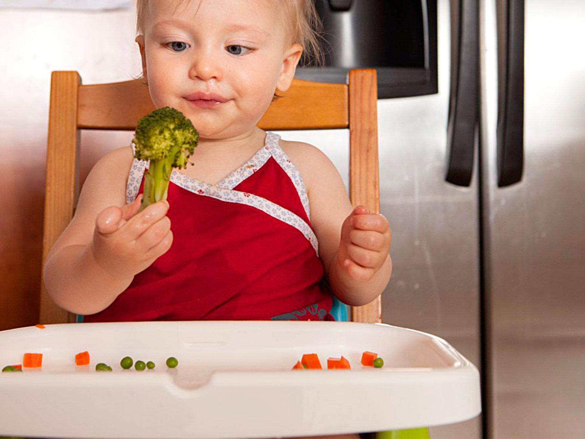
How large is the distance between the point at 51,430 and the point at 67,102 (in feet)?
2.30

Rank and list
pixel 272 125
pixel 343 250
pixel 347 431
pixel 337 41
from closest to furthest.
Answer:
pixel 347 431 → pixel 343 250 → pixel 272 125 → pixel 337 41

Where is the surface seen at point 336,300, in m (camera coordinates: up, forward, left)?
(-0.11, 0.94, -0.06)

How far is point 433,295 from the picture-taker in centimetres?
143

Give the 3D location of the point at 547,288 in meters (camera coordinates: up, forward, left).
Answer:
(-0.14, 1.44, -0.52)

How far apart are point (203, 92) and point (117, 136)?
0.71 metres

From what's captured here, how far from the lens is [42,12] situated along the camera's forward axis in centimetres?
147

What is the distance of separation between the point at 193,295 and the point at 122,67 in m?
0.78

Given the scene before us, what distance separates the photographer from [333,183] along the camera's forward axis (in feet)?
3.26

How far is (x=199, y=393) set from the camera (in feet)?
1.37

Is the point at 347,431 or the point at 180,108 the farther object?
the point at 180,108

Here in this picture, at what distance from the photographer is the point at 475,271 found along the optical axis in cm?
144

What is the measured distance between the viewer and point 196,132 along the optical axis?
2.26ft

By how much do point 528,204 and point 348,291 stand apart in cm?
70

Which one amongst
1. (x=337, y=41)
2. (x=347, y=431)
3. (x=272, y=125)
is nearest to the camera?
(x=347, y=431)

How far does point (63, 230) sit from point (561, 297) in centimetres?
99

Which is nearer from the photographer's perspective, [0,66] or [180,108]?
[180,108]

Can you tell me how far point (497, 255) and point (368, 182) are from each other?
553 millimetres

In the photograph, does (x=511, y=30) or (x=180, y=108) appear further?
(x=511, y=30)

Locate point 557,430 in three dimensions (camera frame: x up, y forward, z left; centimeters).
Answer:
(-43, 144, -54)

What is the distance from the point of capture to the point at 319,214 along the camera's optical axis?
0.97 m

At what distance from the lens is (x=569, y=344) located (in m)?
1.44

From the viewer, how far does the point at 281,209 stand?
36.3 inches
